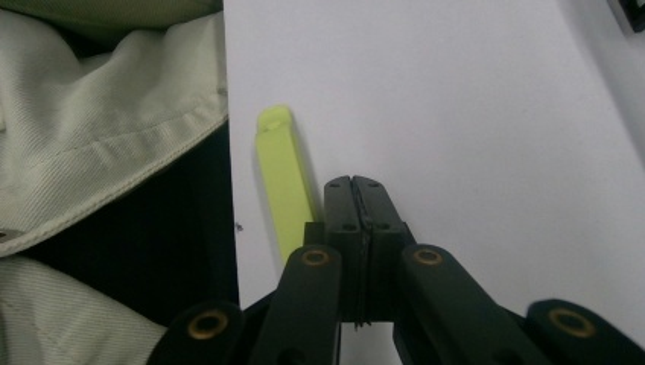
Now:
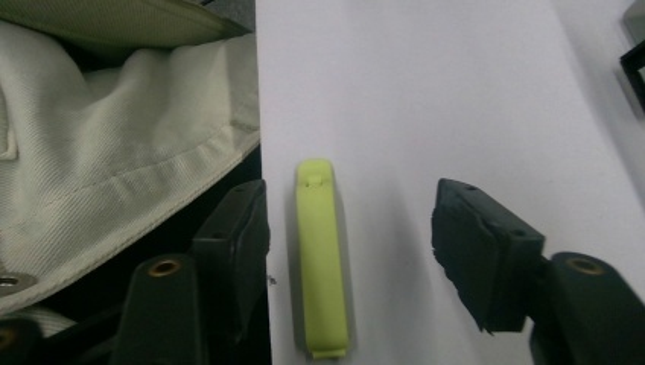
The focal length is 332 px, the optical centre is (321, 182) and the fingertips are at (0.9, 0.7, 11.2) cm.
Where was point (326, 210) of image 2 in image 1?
[286, 152]
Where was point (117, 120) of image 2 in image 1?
[100, 90]
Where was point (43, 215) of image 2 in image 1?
[28, 177]
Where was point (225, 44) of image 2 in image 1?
[214, 18]
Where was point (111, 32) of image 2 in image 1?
[101, 13]
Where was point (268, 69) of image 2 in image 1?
[234, 25]
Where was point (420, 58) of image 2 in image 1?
out of view
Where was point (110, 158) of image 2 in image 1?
[92, 125]
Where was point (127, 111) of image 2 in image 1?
[110, 82]
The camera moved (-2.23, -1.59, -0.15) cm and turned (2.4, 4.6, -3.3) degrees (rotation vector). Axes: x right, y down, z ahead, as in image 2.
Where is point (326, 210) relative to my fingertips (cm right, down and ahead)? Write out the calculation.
Match in image 1: (286, 152)
Lens distortion: small
Without the rotation = (286, 152) rotated by (-2.4, -4.6, 3.3) degrees = (260, 163)
Shift in x = 260 − 326 = -66 px
Pixels from centre = 260 − 321 = -61 px
Depth = (focal length × move right − pixels from centre × move ahead) / shift = (332 × (-2.23) − (-61) × (-0.15)) / (-66) = (-740.36 − 9.15) / (-66) = -749.51 / (-66) = 11.4 cm
Right of the camera = (x − centre x) × depth / focal length = (326 − 321) × 11.4 / 332 = 0.2 cm
Down from the camera = (y − centre y) × depth / focal length = (210 − 182) × 11.4 / 332 = 1.0 cm
From the fingertips = (right, down, depth) − fingertips = (0.2, 1.0, 11.4) − (0.9, 0.7, 11.2) = (-0.7, 0.3, 0.2) cm
Would closing now pinch that exact spot? yes
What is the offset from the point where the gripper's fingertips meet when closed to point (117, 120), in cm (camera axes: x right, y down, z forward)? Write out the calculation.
Match in image 1: (100, 90)
Lens distortion: small
Without the rotation = (100, 90) rotated by (-2.4, -4.6, 3.3) degrees = (68, 86)
Shift in x = 68 − 117 = -49 px
Pixels from centre = 68 − 321 = -253 px
Depth = (focal length × move right − pixels from centre × move ahead) / shift = (332 × (-2.23) − (-253) × (-0.15)) / (-49) = (-740.36 − 37.95) / (-49) = -778.31 / (-49) = 15.9 cm
Right of the camera = (x − centre x) × depth / focal length = (117 − 321) × 15.9 / 332 = -9.8 cm
Down from the camera = (y − centre y) × depth / focal length = (120 − 182) × 15.9 / 332 = -3.0 cm
From the fingertips = (right, down, depth) − fingertips = (-9.8, -3.0, 15.9) − (0.9, 0.7, 11.2) = (-10.7, -3.7, 4.7) cm
Would closing now pinch that exact spot? no
